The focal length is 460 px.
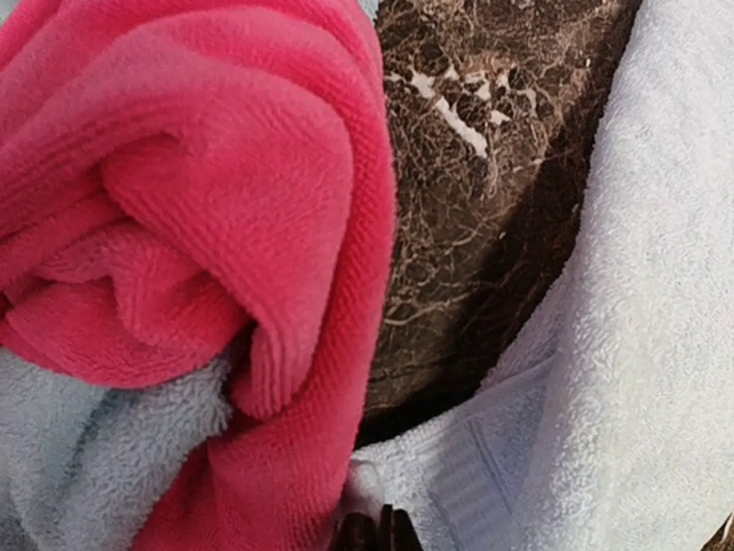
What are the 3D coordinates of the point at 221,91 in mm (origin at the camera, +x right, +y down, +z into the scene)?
(-22, -27, 62)

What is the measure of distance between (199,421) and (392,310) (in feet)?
0.242

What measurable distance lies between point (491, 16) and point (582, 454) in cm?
15.7

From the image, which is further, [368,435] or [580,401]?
[368,435]

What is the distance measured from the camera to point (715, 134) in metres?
0.145

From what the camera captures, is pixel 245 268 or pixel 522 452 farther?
pixel 522 452

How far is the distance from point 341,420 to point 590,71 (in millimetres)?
163

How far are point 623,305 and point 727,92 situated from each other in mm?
126

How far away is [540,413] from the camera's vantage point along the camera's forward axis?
0.133 m

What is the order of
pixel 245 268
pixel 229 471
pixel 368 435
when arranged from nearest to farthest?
pixel 245 268
pixel 229 471
pixel 368 435

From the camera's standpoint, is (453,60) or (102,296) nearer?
(102,296)

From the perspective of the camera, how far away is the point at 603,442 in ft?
0.351

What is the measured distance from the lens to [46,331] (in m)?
0.086

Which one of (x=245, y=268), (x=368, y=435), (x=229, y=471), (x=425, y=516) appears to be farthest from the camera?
(x=368, y=435)

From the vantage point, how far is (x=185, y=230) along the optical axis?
0.067m

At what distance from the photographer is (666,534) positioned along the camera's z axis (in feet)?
0.501

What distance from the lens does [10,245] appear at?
0.258 ft

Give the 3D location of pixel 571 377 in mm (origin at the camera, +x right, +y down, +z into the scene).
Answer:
(56, 28, 116)

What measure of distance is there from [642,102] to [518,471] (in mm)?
138

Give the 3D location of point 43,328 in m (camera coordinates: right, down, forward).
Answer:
(-0.074, 0.012, 0.086)

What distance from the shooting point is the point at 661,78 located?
0.145 metres

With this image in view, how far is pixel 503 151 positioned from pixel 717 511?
0.199m

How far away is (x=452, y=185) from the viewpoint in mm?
152
